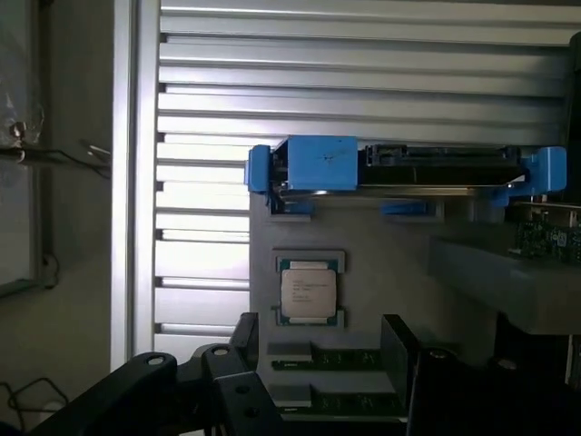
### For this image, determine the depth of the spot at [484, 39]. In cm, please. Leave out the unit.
28.0

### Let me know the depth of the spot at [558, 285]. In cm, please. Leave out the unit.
14.9

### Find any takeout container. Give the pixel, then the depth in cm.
not in frame

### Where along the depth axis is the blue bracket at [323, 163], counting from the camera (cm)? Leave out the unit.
13.2

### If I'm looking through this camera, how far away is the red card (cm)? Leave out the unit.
no red card visible

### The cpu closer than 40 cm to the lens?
yes

